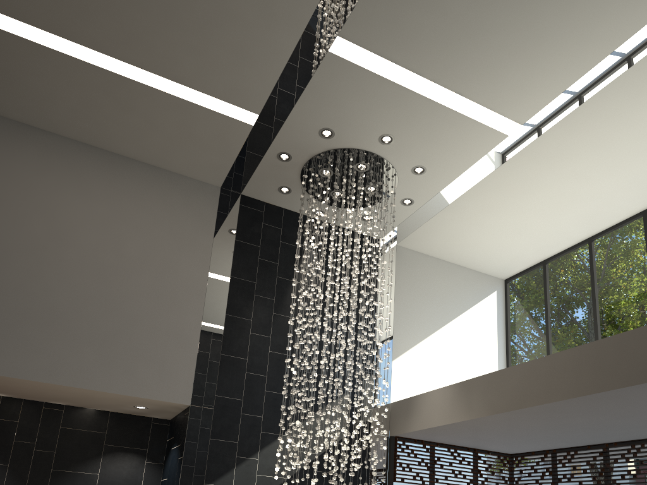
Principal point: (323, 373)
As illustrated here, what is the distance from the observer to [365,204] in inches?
307

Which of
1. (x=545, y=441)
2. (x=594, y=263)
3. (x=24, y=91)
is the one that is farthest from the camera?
(x=594, y=263)

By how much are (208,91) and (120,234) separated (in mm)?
2077

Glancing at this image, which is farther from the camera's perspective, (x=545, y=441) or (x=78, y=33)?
(x=545, y=441)

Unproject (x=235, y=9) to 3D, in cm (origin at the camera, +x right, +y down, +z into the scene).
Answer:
(-80, -332, 496)

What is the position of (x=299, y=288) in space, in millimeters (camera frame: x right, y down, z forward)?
(-351, -1227, 7858)

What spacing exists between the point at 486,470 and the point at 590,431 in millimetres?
2165

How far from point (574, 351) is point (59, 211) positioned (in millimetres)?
6040

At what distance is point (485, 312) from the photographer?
938 cm

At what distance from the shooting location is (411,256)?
8926 millimetres

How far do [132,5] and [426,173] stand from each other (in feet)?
12.4

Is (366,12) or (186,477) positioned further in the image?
(186,477)

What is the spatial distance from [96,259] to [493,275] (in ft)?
21.4

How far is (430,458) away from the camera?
8.19 m

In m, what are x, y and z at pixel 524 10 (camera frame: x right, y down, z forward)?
(1.76, -3.19, 4.78)

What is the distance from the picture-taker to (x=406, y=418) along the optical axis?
25.2 ft

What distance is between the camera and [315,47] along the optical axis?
17.4ft

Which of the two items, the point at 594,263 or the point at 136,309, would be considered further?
the point at 594,263

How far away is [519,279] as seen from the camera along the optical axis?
9472 mm

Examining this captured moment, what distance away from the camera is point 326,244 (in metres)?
8.24

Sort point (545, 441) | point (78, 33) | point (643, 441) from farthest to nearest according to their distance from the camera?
point (545, 441) → point (643, 441) → point (78, 33)

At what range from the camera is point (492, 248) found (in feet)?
28.7

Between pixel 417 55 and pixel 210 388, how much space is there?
172 inches
